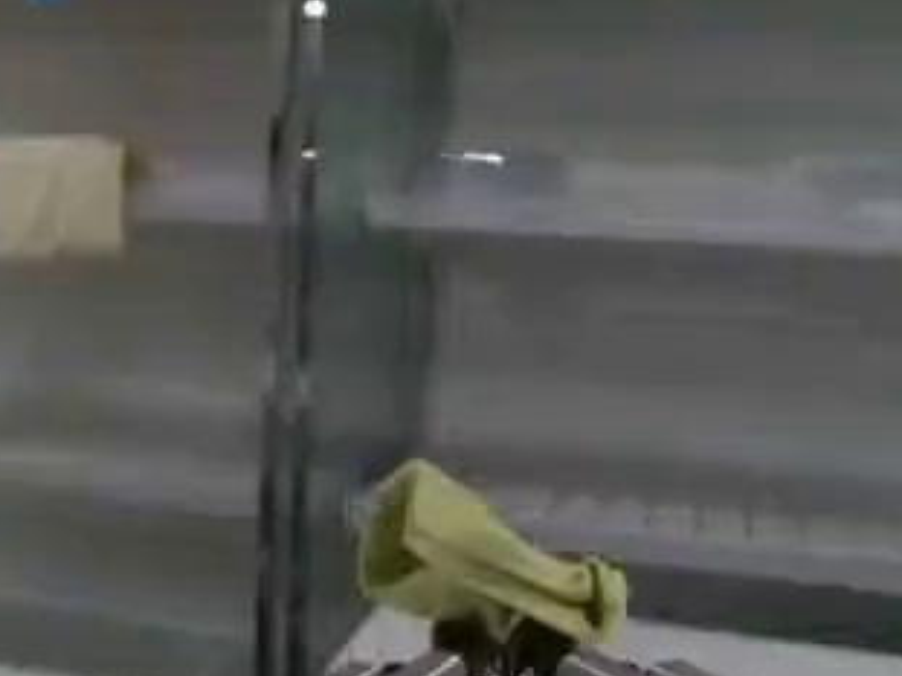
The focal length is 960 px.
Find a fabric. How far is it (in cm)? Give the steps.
Location: (50, 175)
Opposite edges: (55, 137), (55, 256)
Apparent size = 256 - 137 = 119 px
Physical size ≈ 14.9 cm
Distance from the camera = focal length × physical size / apparent size = 960 × 14.9 / 119 = 120.2 cm
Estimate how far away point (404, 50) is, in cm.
127.1
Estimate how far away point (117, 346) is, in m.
1.62
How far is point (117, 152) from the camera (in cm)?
118.1
